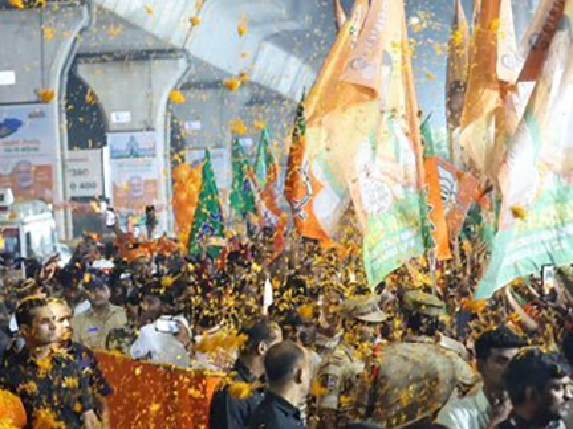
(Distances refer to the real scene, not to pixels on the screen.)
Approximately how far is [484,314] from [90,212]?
29259 mm

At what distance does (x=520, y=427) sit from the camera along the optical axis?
24.6ft

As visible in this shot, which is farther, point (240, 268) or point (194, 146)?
point (194, 146)

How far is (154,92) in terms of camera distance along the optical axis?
48849mm

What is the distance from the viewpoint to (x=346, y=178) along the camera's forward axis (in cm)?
1557

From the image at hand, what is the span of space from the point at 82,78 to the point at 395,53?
1354 inches

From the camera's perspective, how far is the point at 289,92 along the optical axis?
248 feet

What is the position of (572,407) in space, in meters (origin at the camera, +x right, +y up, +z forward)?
(1.24, -0.83, 9.07)

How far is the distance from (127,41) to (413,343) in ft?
123

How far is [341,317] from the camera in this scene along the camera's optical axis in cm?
1257

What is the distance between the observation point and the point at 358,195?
49.7ft

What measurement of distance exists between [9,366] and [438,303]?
2428 millimetres

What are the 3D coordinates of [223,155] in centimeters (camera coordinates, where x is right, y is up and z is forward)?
(-167, 157, 5592)

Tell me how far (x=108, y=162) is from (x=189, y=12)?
561 cm

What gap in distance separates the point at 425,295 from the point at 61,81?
2779cm

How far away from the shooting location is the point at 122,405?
1405 cm

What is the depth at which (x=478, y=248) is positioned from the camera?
17.6 m

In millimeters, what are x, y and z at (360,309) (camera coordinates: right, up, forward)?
(425, -547, 12129)

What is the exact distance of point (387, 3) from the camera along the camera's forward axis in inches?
621
